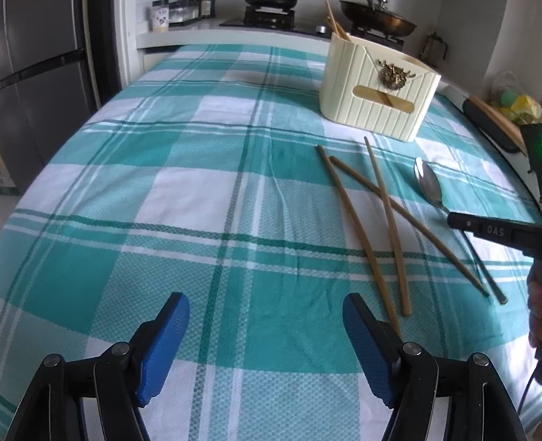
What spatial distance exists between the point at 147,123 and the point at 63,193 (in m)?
0.147

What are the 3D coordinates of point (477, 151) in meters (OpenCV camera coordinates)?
(0.456, -0.157, 0.419)

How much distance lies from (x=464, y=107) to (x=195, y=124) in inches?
30.17

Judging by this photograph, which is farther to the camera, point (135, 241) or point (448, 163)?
point (448, 163)

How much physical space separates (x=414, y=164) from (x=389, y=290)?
218 mm

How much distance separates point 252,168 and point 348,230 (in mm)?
111

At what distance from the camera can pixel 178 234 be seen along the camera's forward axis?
0.192m

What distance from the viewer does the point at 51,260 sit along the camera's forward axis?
15.6 cm

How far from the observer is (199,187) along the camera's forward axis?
0.230 metres

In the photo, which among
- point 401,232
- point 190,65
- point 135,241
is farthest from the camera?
point 190,65

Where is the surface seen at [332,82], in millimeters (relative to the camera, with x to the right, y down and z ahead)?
(88, -196, 322)

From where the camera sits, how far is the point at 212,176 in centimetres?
24.2

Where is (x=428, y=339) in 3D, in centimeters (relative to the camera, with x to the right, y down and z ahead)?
(12.1, 8.9, 15.4)

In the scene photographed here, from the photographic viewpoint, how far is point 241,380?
0.129 metres

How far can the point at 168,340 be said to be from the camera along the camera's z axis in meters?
0.083

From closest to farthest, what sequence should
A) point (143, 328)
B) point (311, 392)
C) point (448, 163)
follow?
point (143, 328) < point (311, 392) < point (448, 163)

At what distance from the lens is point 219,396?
0.393ft

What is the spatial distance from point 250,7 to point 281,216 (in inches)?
37.26

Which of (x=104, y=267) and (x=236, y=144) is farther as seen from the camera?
(x=236, y=144)

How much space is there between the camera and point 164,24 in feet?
1.968

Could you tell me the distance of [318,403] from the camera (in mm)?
123

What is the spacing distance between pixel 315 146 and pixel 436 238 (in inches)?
6.85

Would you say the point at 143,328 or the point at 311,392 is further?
the point at 311,392
